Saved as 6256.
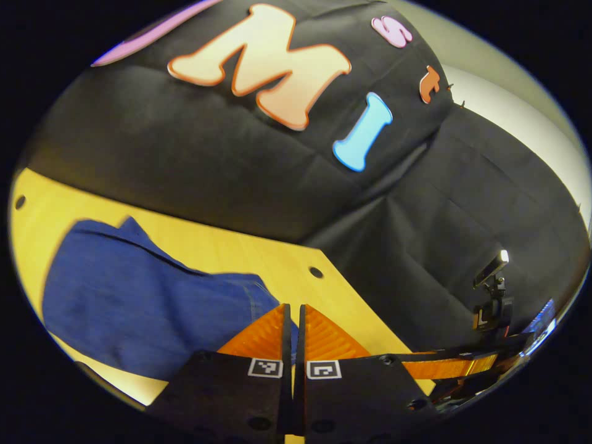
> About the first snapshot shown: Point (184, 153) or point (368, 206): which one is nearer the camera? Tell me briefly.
Closer: point (184, 153)
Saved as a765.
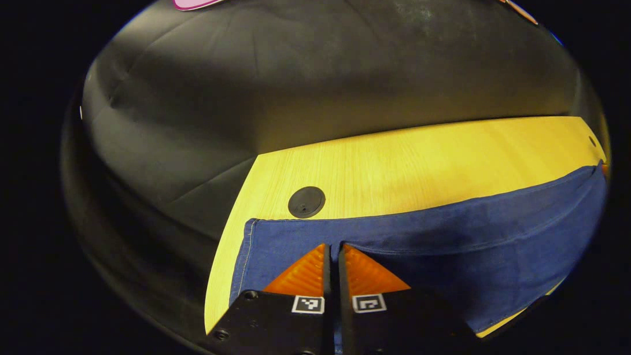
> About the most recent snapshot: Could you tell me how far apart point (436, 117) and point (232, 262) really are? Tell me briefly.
Roughly 17.9 inches in a straight line.
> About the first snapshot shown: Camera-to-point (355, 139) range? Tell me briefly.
I'd estimate 20.3 inches.
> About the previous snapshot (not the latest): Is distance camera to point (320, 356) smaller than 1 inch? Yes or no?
no
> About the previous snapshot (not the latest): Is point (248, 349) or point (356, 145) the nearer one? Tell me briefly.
point (248, 349)
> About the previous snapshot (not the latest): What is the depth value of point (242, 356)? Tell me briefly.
Roughly 2.7 inches.
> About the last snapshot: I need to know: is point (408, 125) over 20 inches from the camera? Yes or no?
no
